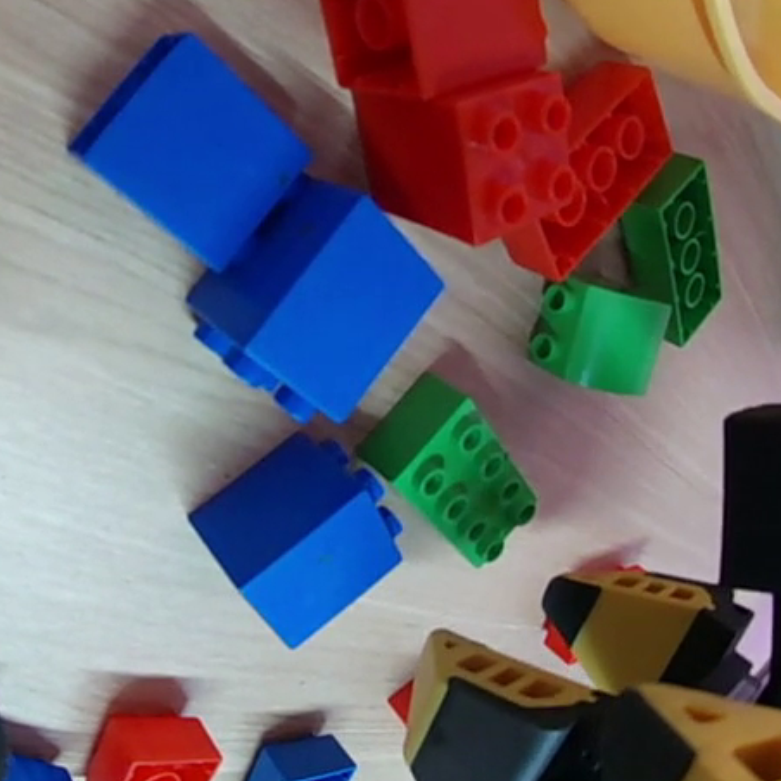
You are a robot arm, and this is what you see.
- Going to the blue lego at 313,311 after the glossy blue plastic brick at 184,137, would the gripper head right or left?
= right
- Reading the image from its right edge, does the blue lego at 313,311 come later than the green brick at 432,446?
= yes
- If the photo were rotated 90 degrees counterclockwise, would the glossy blue plastic brick at 184,137 appear above or below the green brick at 432,446?
= below
